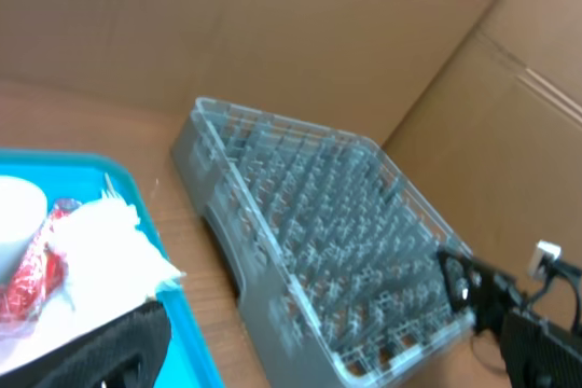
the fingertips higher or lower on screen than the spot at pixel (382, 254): Lower.
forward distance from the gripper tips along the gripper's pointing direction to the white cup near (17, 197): 0.193 m.
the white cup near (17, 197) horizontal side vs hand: Left.
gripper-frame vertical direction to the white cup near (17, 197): Down.
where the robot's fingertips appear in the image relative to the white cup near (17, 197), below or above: Below.
